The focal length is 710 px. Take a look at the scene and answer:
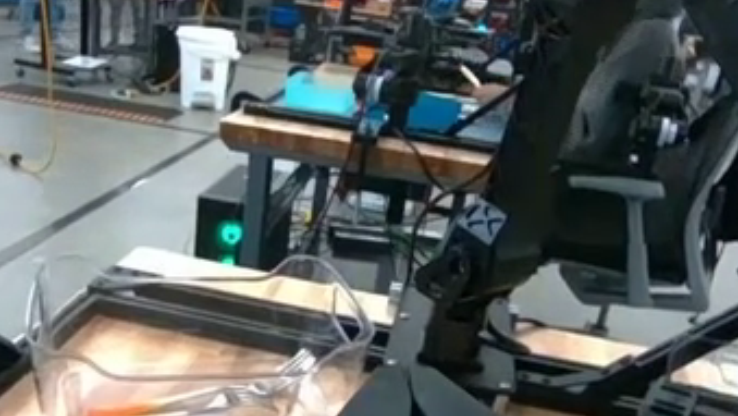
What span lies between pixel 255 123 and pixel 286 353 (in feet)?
3.847

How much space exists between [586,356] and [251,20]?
508.7 centimetres

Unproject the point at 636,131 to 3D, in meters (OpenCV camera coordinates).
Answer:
(0.231, -0.064, 0.627)

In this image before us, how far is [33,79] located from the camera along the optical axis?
5.660 m

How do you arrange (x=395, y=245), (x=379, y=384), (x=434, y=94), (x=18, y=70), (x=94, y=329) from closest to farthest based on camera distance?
(x=379, y=384) → (x=94, y=329) → (x=434, y=94) → (x=395, y=245) → (x=18, y=70)

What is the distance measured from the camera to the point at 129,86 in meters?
5.812

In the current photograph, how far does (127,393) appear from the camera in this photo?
568 mm

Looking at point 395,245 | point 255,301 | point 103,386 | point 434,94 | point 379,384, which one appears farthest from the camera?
point 395,245

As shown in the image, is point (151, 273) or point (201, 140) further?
point (201, 140)

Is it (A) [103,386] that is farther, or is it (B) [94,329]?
(B) [94,329]

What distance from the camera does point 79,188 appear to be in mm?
3752

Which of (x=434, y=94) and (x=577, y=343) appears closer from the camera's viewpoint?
(x=577, y=343)

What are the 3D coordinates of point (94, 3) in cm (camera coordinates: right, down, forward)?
(-212.5, -157.2, 553.7)

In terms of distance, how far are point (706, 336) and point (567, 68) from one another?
275 mm

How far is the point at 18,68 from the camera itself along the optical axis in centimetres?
583.3

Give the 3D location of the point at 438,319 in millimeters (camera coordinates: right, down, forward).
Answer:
(65, 105, 660)

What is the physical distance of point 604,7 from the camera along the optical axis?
1.735 feet

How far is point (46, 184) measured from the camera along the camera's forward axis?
375.0cm

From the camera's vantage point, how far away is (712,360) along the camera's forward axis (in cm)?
72.7

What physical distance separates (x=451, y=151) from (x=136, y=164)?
296.0cm

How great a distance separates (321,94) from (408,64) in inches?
11.10

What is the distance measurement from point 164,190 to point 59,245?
918mm

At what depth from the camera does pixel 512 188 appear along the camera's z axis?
60.4 cm
